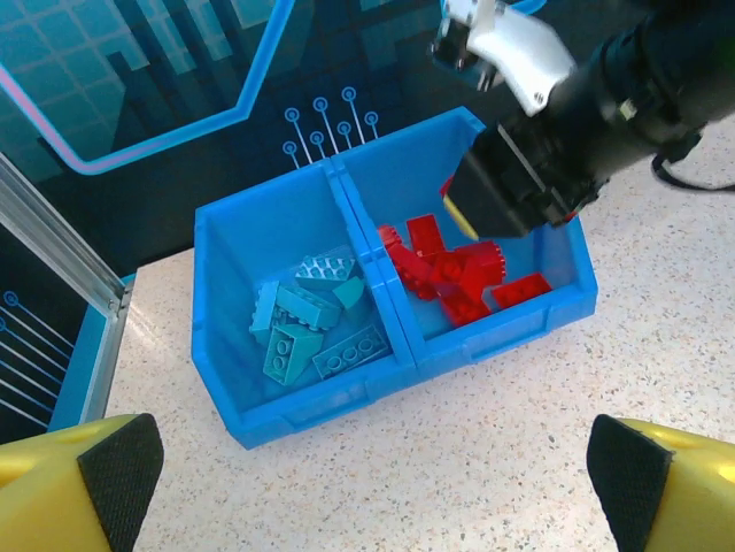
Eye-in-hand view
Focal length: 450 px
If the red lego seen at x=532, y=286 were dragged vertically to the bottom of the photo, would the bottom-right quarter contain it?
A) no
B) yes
B)
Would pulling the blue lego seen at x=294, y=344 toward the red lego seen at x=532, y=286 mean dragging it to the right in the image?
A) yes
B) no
A)
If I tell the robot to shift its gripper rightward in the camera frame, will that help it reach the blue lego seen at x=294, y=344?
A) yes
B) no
B)
